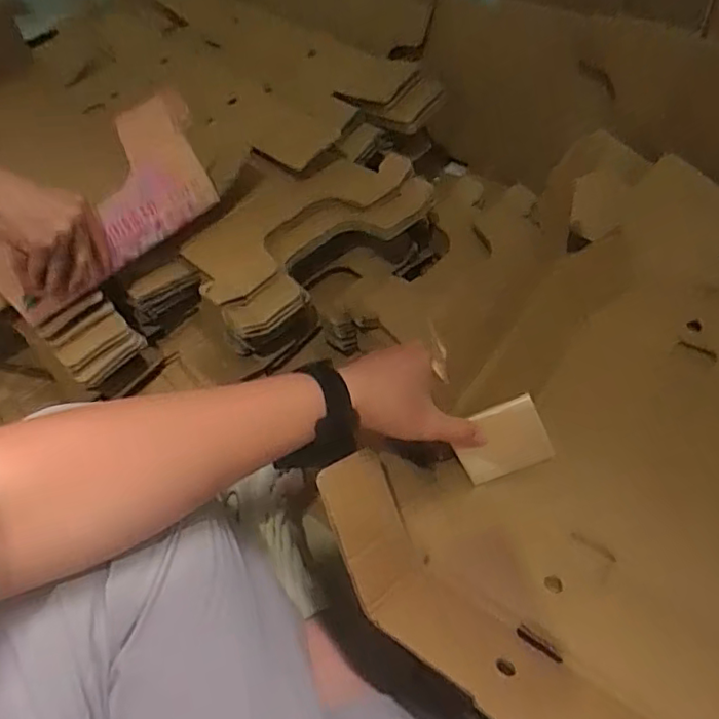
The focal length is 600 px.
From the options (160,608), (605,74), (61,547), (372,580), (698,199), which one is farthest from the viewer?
(605,74)

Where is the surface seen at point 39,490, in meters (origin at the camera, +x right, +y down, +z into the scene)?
(-0.174, 0.071, 0.327)

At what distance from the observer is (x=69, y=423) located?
35.3cm

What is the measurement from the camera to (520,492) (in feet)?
1.802

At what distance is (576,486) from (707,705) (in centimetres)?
18.7

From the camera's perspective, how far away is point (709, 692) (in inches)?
17.04

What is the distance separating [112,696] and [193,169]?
0.516 metres

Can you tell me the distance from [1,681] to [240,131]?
2.399ft

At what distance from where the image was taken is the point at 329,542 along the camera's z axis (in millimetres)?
622

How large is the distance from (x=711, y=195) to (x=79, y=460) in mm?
694

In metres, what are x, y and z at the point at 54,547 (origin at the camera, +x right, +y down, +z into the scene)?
(-0.166, 0.103, 0.328)

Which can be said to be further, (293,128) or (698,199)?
(293,128)

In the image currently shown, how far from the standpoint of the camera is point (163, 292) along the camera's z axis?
2.309 ft

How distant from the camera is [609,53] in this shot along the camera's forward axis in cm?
78.4

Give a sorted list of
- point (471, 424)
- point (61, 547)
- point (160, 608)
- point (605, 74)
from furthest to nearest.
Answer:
point (605, 74)
point (471, 424)
point (160, 608)
point (61, 547)

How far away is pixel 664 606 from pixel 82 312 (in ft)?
2.043

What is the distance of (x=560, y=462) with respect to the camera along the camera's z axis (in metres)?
0.567

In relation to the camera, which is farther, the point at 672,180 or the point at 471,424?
the point at 672,180

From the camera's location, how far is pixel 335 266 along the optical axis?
0.779 meters

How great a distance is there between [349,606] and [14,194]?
1.592ft

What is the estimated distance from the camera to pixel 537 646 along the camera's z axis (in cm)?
45.6

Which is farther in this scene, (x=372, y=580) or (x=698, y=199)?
(x=698, y=199)

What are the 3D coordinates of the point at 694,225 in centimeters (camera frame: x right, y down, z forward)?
(37.2, -14.9, 67.0)
